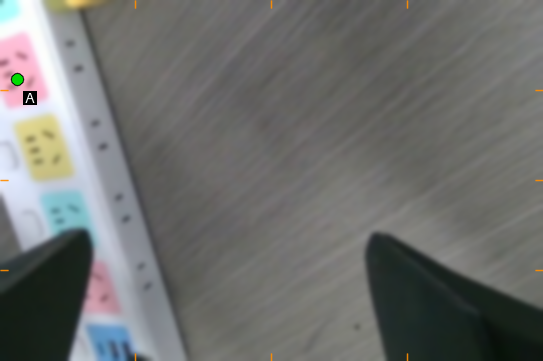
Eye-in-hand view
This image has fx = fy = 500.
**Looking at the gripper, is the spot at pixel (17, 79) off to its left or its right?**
left

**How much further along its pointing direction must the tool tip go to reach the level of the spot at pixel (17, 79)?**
5 inches

